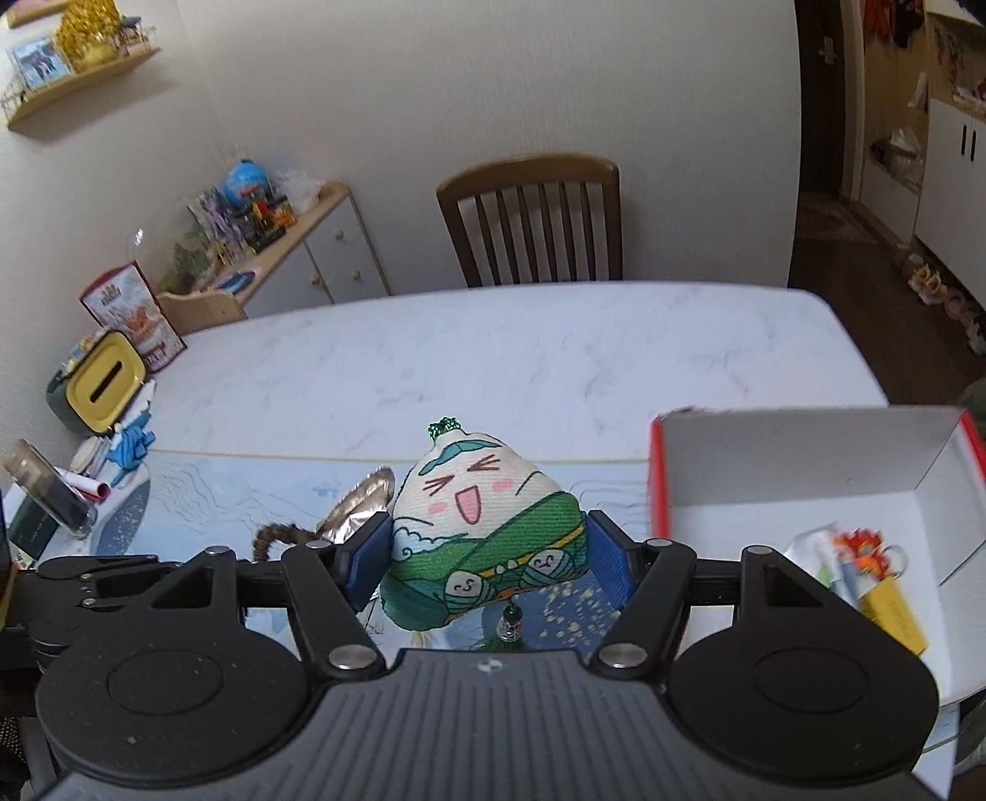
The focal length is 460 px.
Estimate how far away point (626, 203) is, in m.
1.118
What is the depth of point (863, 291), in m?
1.522
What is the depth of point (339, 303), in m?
1.155
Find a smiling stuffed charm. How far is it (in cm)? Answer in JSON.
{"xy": [484, 529], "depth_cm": 12.5}
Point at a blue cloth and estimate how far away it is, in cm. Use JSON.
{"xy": [128, 455], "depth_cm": 55.1}
